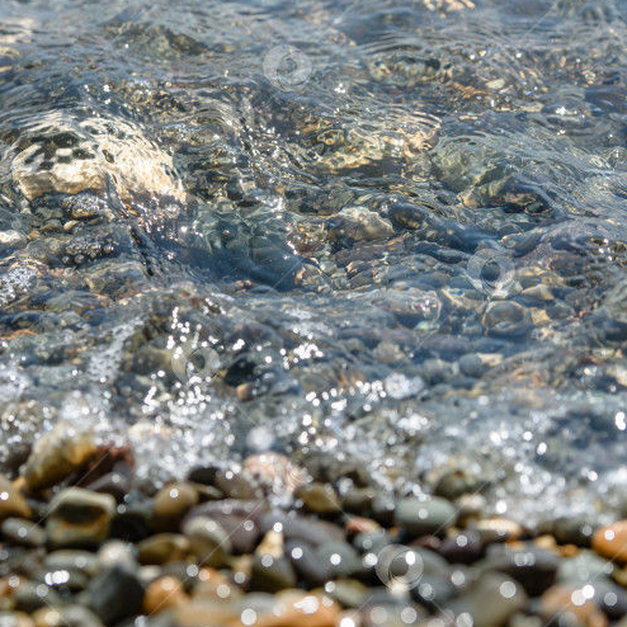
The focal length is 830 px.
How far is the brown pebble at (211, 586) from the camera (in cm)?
226.6
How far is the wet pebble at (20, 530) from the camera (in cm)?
245.5
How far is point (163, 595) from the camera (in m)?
2.223
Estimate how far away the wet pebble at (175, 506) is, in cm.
249.2
